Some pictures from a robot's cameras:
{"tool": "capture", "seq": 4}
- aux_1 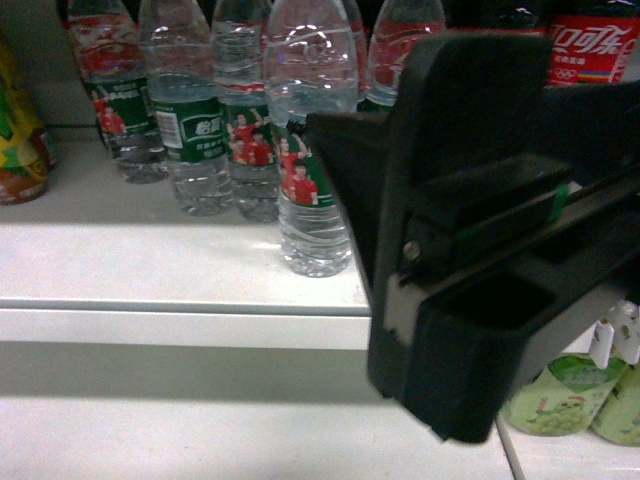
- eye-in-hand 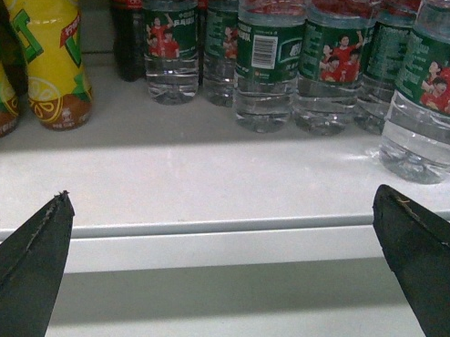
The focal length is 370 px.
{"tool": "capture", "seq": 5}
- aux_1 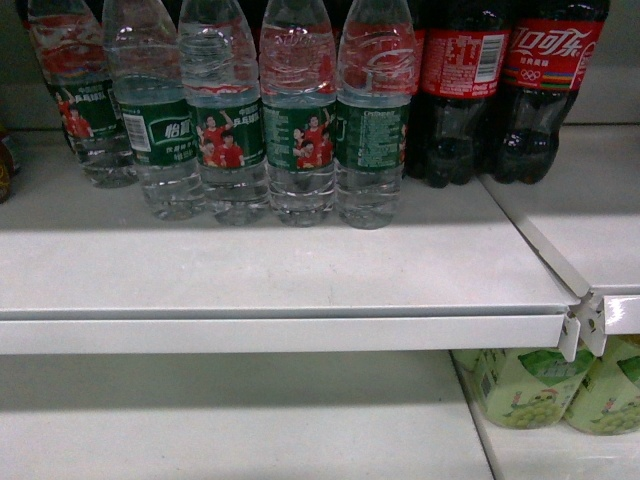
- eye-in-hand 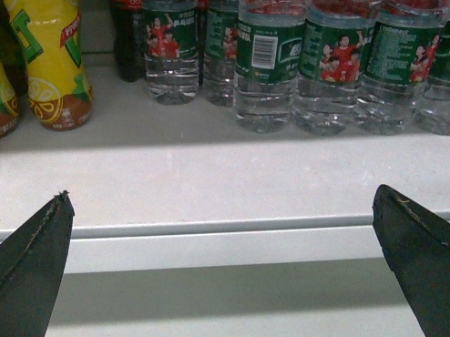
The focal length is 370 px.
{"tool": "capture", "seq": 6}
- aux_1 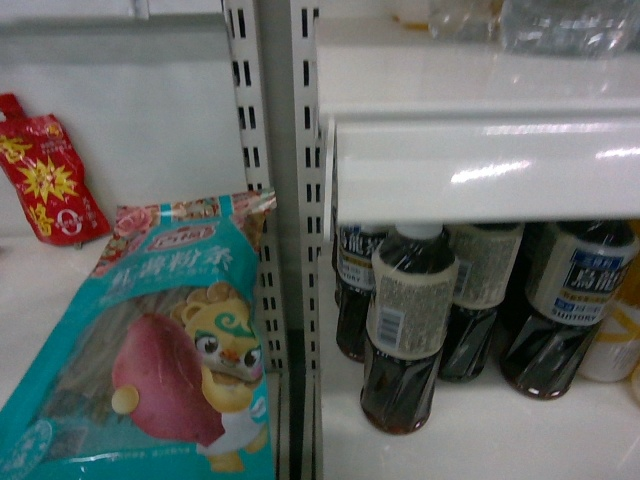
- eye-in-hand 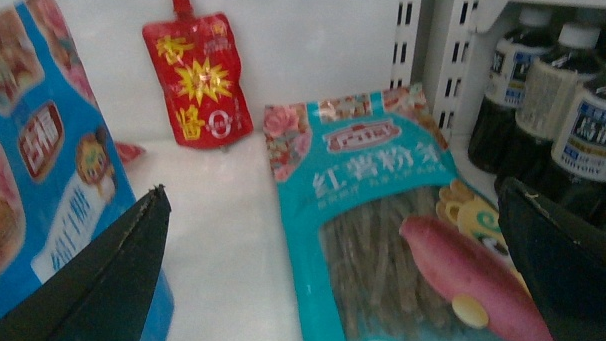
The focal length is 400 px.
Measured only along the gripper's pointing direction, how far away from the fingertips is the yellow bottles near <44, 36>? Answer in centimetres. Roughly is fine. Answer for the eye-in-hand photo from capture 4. About 26 centimetres.
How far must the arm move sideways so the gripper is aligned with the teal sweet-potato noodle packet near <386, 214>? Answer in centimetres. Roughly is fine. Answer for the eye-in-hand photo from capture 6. Right: 6 centimetres.
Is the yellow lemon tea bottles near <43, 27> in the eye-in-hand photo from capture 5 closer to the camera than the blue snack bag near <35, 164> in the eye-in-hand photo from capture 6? No.
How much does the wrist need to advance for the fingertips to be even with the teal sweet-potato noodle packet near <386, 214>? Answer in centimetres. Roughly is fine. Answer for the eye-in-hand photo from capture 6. About 16 centimetres.
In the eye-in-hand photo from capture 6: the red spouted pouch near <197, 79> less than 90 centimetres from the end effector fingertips Yes.
